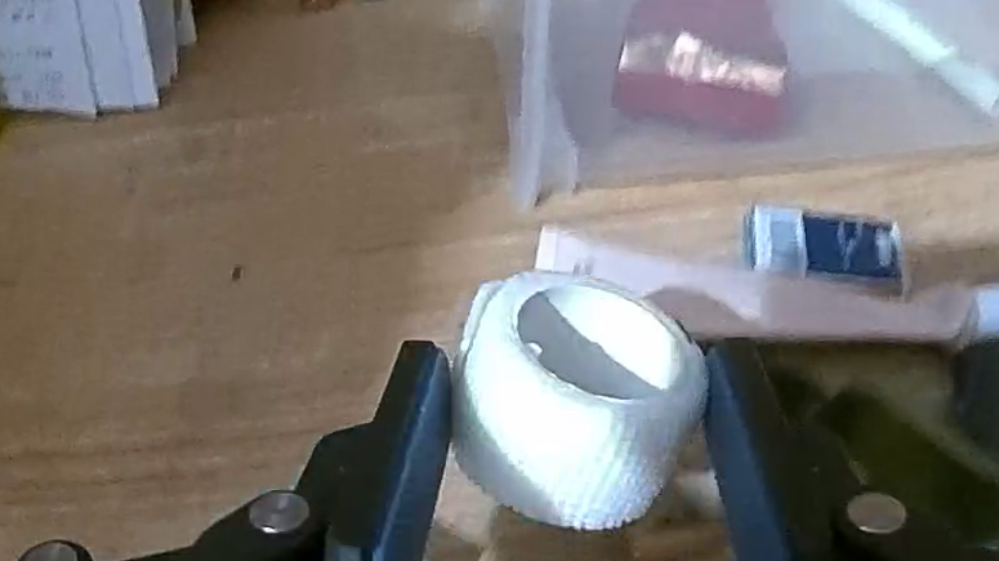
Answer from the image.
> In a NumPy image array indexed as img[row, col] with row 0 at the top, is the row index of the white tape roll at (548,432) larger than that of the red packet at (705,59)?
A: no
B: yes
B
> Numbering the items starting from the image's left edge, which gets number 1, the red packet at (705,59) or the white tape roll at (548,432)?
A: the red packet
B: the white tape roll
B
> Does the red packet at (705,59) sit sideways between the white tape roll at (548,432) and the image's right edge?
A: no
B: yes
B
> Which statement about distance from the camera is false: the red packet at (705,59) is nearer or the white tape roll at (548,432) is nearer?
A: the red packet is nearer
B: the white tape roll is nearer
A
